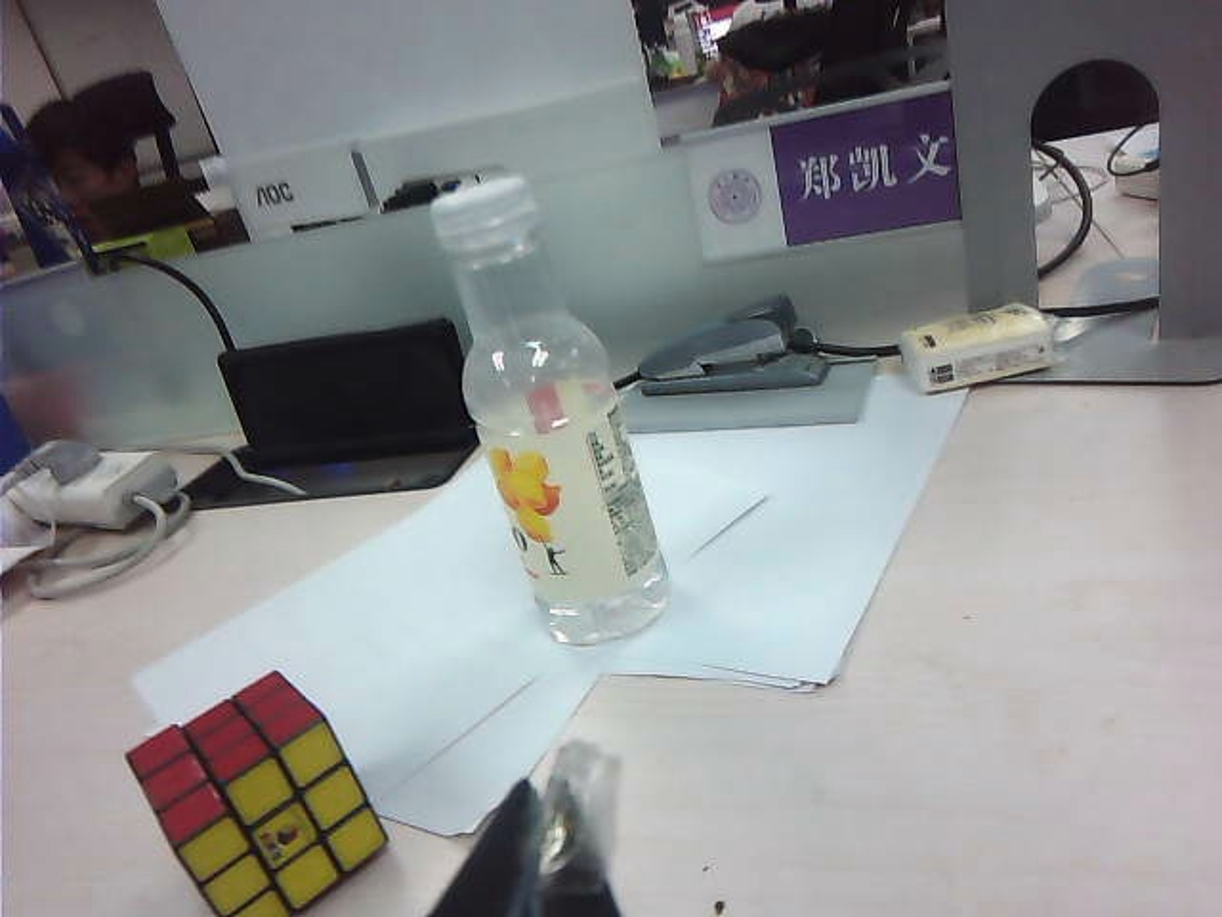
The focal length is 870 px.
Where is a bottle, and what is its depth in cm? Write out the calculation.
Pixel: (550, 446)
Opposite edges: (478, 185), (614, 638)
Apparent size = sqrt((614 - 478)^2 + (638 - 185)^2) = 473 px
Actual size: about 20.2 cm
Depth = focal length * actual size / apparent size = 870 * 20.2 / 473 = 37.2 cm
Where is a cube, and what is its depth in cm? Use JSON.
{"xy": [258, 791], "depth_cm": 28.6}
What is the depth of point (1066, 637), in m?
0.333
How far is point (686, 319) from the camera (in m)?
0.654
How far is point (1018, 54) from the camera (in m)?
0.499
